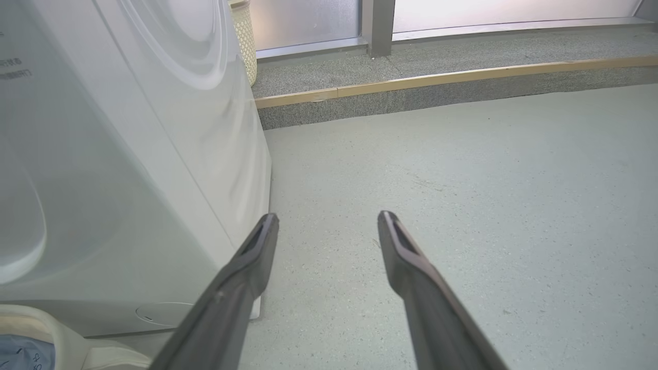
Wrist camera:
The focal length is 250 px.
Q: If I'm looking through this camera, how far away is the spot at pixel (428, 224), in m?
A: ~0.587 meters
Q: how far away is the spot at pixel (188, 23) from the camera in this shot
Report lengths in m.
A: ~0.300 meters
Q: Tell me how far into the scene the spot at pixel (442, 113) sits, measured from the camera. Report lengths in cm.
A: ~92.9 centimeters
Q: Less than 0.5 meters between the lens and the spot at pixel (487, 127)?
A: no
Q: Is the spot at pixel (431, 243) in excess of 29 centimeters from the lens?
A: yes
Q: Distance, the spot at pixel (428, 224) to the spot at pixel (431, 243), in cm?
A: ~5.3 centimeters
